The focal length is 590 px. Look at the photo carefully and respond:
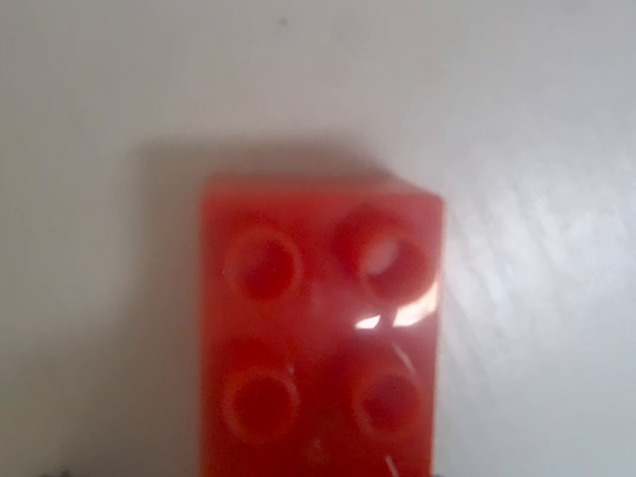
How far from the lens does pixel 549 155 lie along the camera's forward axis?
9.6cm

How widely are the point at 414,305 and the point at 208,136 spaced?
38mm

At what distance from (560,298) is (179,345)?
0.062 m

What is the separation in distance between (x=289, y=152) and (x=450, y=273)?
0.105ft

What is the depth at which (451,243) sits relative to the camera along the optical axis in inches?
3.87

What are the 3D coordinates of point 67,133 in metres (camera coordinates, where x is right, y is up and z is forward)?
(-0.038, 0.015, 0.085)

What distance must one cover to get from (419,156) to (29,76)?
61 mm

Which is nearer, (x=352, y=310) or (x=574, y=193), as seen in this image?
(x=352, y=310)

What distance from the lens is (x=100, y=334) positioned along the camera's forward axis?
9.3cm

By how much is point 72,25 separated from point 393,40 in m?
0.048

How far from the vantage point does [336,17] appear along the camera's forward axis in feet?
0.284

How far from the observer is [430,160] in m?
0.094

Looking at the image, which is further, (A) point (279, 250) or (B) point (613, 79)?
(B) point (613, 79)

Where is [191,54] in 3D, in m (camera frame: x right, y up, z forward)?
(-0.019, 0.026, 0.085)

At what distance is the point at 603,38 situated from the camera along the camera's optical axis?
0.306 feet

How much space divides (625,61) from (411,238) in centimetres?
4.7

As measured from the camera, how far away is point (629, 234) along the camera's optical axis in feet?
0.333

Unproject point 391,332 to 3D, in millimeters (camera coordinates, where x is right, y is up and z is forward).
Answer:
(9, -11, 80)

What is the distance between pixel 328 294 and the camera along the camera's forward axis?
78 mm

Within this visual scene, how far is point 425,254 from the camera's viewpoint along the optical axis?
0.077 metres

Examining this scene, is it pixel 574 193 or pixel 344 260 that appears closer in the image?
pixel 344 260
